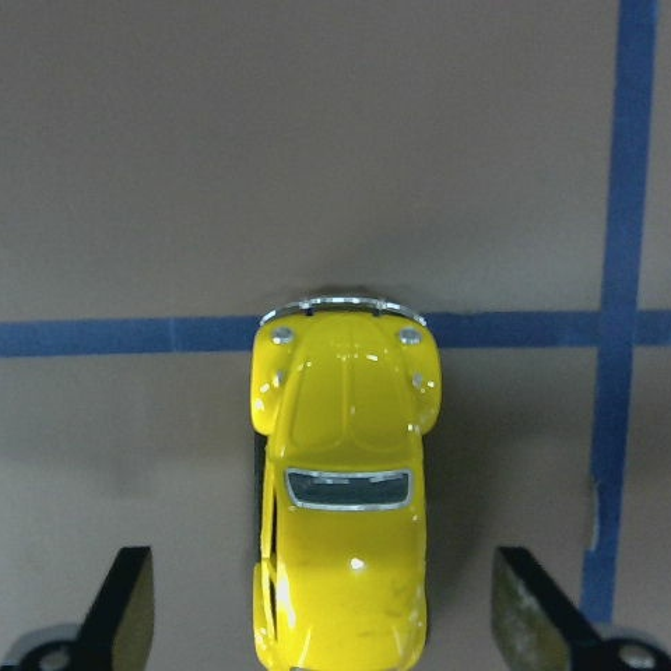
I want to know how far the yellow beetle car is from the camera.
About 6.1 in.
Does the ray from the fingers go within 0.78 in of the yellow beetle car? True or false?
false
